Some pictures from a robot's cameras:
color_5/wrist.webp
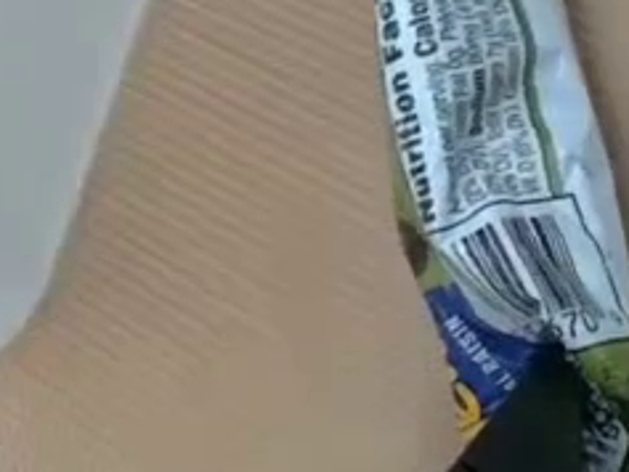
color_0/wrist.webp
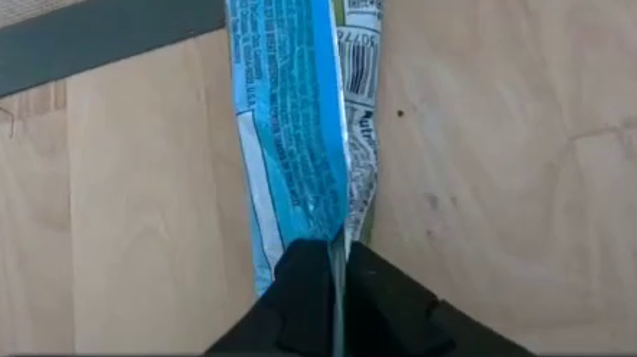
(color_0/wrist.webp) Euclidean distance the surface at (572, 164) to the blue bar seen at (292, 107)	6.7 centimetres
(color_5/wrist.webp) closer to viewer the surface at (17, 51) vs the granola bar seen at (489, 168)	the granola bar seen at (489, 168)
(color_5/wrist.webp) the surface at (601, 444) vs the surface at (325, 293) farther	the surface at (325, 293)
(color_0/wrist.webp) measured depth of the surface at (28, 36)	15.1 centimetres
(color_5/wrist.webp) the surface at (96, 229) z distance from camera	16.6 centimetres
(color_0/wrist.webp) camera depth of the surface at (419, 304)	7.2 centimetres
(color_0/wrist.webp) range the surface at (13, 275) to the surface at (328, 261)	10.0 centimetres
